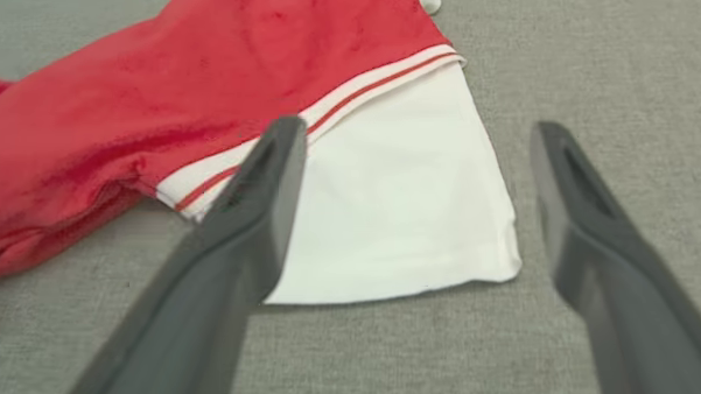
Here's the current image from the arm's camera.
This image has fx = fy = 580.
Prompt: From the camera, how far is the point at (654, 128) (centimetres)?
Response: 23.6 centimetres

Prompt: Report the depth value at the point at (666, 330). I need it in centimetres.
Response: 6.7 centimetres

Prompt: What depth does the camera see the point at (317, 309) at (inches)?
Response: 8.5 inches

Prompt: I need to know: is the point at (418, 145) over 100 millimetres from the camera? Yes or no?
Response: Yes

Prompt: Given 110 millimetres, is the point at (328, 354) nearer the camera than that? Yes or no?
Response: No

